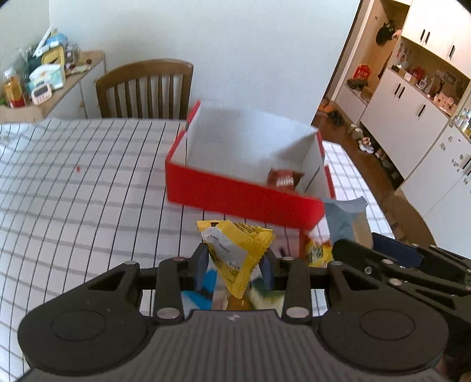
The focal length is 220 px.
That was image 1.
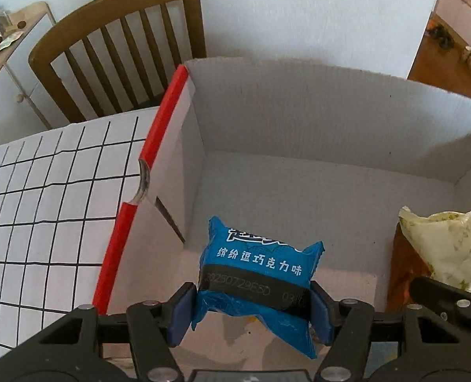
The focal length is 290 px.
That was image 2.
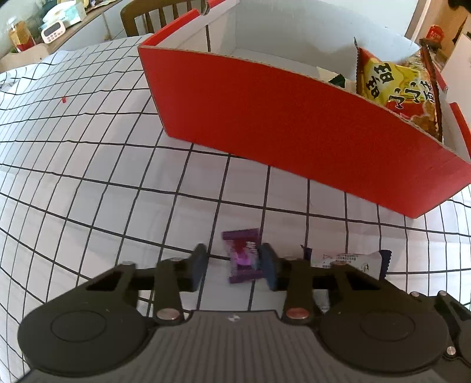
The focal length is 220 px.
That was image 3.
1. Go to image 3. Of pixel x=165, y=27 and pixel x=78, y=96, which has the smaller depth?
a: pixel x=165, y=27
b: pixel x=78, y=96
a
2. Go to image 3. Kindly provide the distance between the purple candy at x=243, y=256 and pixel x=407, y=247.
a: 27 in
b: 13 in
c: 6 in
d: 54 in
c
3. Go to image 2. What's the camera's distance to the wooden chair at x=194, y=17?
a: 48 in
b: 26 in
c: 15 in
b
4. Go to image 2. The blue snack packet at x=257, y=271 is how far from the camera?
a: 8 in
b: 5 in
b
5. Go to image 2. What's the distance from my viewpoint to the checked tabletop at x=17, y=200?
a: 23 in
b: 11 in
b
